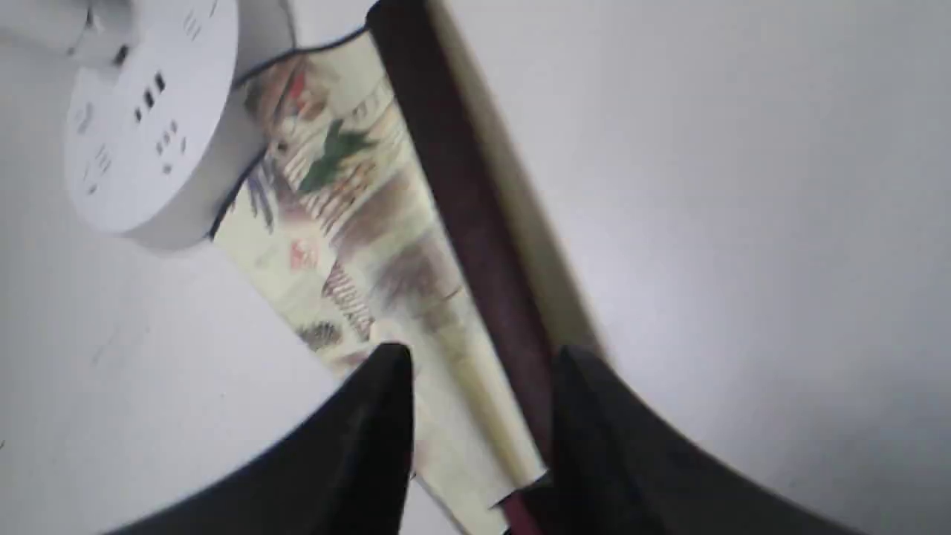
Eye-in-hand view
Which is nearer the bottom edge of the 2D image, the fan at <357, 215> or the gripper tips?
the gripper tips

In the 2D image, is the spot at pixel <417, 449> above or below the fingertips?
below

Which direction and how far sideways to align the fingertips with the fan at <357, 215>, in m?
left 0.045

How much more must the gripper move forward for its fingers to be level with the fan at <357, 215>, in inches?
5.4

